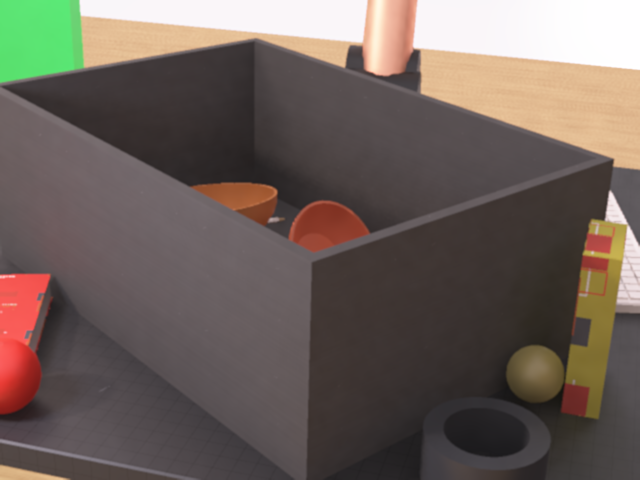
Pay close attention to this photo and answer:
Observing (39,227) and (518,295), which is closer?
(518,295)

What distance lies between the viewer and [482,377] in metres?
1.082

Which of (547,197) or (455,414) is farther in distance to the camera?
(547,197)

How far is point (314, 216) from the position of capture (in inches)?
50.71

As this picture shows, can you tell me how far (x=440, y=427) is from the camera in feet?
3.162

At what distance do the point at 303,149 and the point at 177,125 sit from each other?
6.79 inches

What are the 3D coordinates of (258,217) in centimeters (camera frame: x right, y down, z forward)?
(-7.2, -2.6, 127.9)

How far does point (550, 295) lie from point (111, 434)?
45.8 cm

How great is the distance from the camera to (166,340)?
1090 mm

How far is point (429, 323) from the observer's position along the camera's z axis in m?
0.995

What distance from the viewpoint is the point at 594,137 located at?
176.46 inches

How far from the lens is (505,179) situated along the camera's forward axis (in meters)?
1.210

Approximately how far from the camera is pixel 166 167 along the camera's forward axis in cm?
147.7

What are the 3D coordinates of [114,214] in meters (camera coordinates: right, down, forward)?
(-0.209, -0.026, 1.108)

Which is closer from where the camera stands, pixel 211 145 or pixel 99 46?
pixel 211 145

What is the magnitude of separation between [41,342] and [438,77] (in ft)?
13.927

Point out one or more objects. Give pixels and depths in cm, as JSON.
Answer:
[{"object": "box", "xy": [594, 318], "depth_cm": 102.7}, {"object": "ball", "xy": [535, 374], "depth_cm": 106.0}]

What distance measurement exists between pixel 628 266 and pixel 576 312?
0.349 metres
